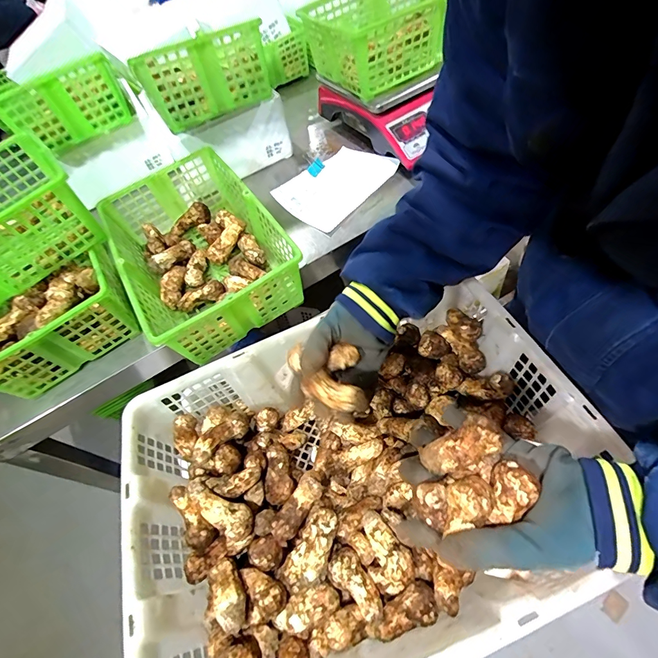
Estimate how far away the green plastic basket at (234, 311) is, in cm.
57.4
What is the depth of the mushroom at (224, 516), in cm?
42.9
